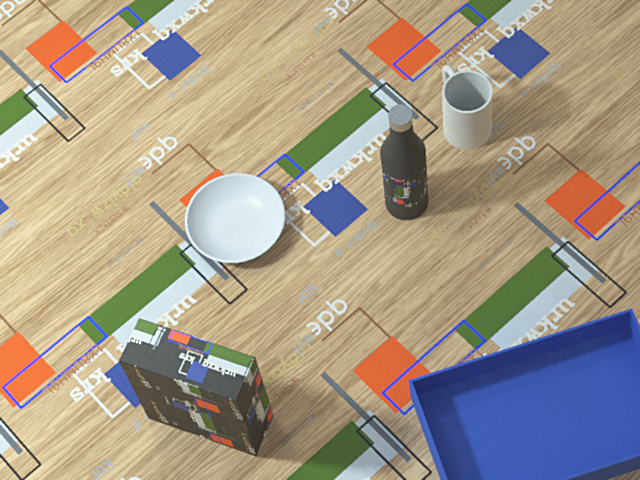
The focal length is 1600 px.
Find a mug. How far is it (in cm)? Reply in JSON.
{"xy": [466, 98], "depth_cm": 224.1}
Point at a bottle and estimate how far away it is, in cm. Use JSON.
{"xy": [404, 167], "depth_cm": 207.1}
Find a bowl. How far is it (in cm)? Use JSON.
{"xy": [234, 218], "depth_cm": 221.8}
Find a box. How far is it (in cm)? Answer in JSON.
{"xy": [198, 386], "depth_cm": 189.8}
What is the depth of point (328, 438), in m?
2.066
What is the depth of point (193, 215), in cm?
220.8
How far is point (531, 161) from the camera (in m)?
2.223
